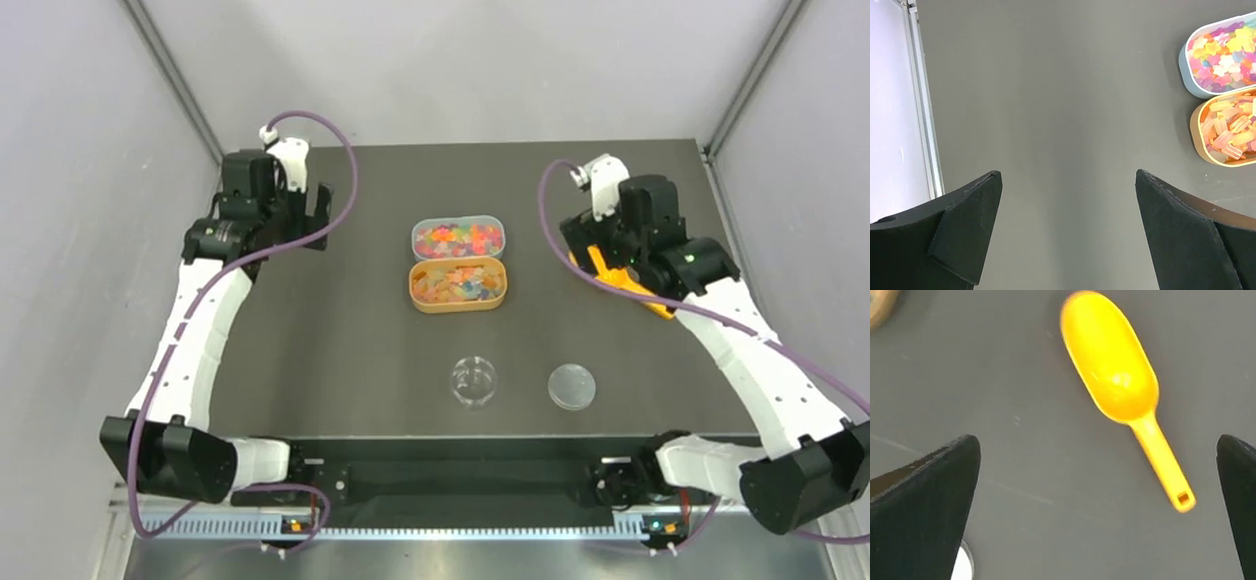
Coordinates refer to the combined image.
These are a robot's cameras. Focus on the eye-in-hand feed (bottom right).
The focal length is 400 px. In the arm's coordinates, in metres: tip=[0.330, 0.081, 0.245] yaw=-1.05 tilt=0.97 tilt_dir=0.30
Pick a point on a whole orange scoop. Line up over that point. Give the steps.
Whole orange scoop: pixel (1113, 362)
Where the gripper would land: (1024, 421)
Gap right in the image: about 0.069 m
Gap up in the image: about 0.052 m
Image right, in the arm's axes = (cos(yaw), sin(yaw)) = (cos(-1.05), sin(-1.05)) = (0.498, -0.867)
Image up, in the arm's axes = (-sin(yaw), cos(yaw)) = (0.867, 0.498)
Move = gap right * image right + gap up * image up = 0.069 * (0.498, -0.867) + 0.052 * (0.867, 0.498) = (0.079, -0.034) m
Goal = tip + move = (0.330, 0.081) + (0.079, -0.034) = (0.409, 0.047) m
Distance to move = sqrt(0.079^2 + (-0.034)^2) = 0.086 m
Lined up before the move (within 0.02 m)? 0.086 >= 0.02, so no
